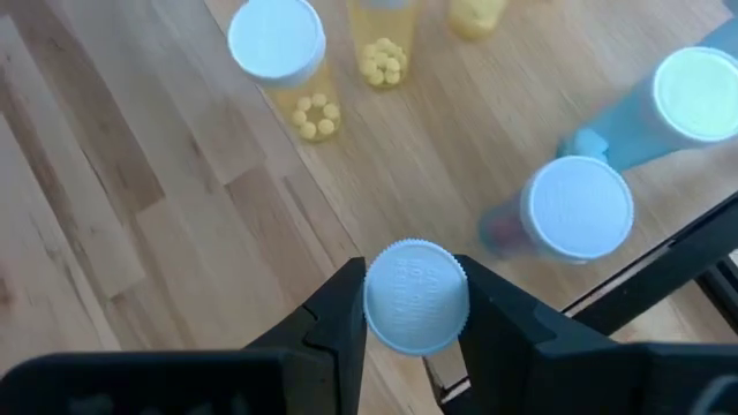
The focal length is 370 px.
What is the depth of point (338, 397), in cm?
6.5
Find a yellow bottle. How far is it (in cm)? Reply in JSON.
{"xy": [275, 30], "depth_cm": 10.1}
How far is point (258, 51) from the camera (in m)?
0.10
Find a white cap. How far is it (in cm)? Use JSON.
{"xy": [416, 288], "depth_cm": 8.8}
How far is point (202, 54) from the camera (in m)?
0.33
